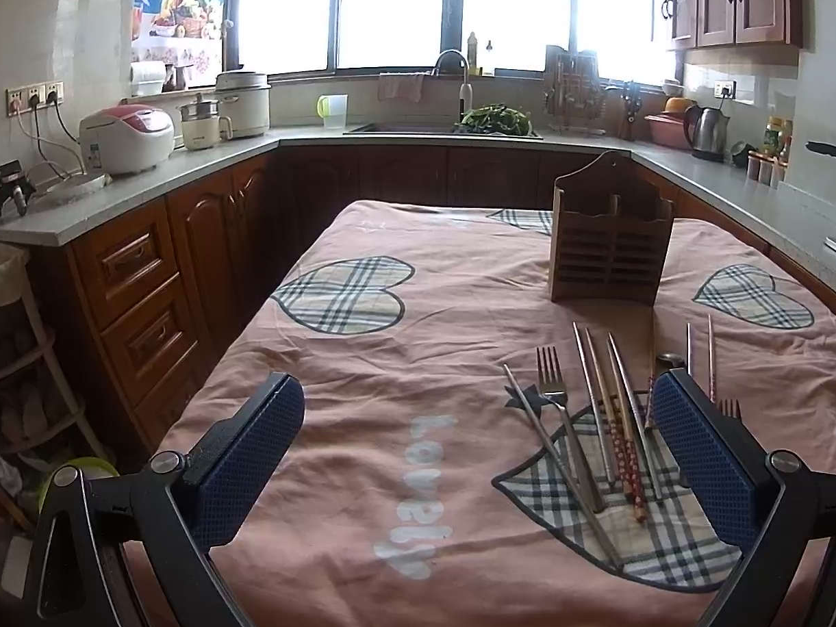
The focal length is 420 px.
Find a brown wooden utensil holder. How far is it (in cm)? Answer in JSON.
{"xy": [611, 220], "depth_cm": 47.7}
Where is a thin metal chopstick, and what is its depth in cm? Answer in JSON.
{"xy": [592, 520], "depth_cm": 23.1}
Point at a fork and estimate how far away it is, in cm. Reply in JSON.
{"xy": [550, 381], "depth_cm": 36.9}
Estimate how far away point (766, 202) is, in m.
0.888
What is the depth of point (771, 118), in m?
1.247
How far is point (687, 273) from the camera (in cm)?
60.2
